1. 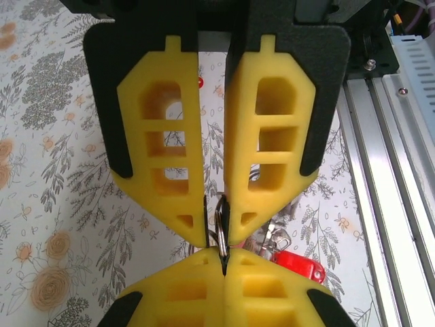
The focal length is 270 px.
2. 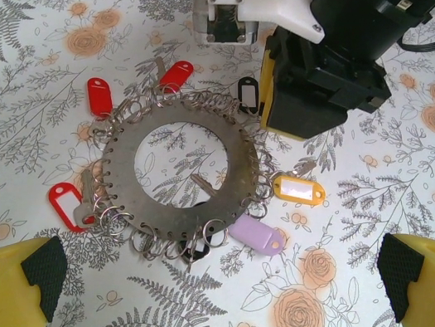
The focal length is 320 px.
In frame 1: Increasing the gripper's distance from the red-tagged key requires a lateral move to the left.
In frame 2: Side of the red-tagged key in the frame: left.
